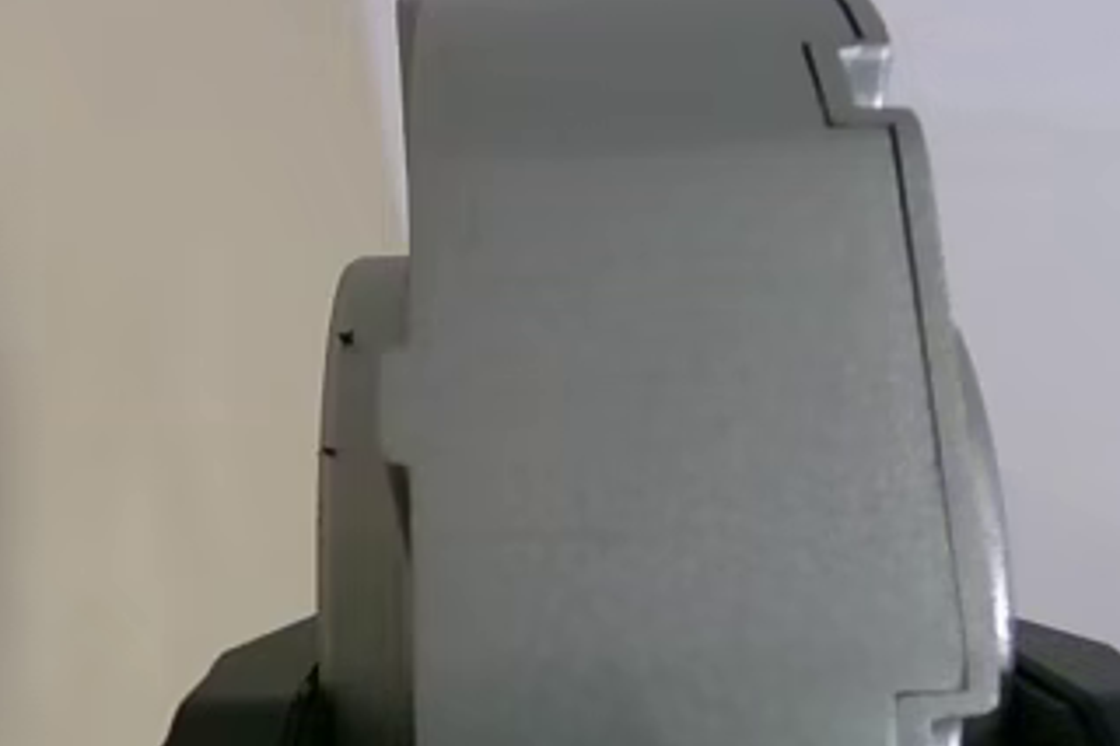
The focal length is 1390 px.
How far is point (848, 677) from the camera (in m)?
0.072
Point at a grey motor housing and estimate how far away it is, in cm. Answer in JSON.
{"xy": [670, 555], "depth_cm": 7.3}
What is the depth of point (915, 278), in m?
0.079
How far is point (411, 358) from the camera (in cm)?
7.8
